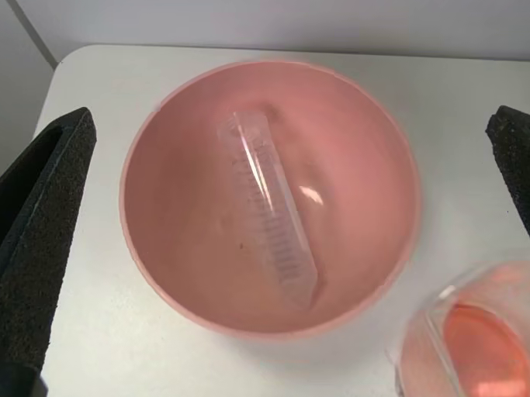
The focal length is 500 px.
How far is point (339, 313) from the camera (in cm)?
23.4
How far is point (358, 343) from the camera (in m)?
0.287
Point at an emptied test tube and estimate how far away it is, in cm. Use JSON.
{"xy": [275, 226], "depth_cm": 29.9}
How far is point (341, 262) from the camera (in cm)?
28.3
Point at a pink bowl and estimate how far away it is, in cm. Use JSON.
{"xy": [348, 160], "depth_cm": 29.6}
